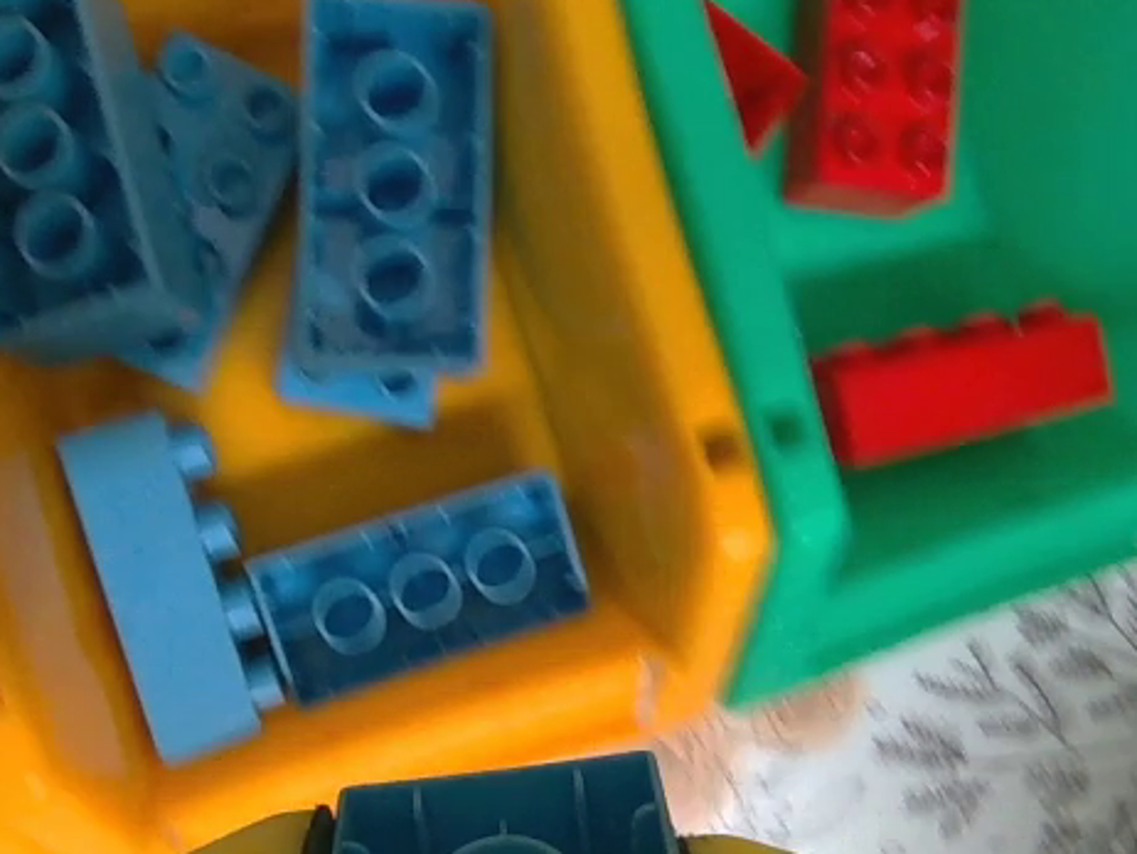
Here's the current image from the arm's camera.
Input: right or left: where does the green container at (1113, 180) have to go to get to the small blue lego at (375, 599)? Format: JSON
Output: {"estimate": "left"}
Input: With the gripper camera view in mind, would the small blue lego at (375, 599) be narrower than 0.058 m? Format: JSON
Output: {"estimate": true}
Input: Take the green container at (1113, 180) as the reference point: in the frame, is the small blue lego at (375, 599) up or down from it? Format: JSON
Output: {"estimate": "down"}
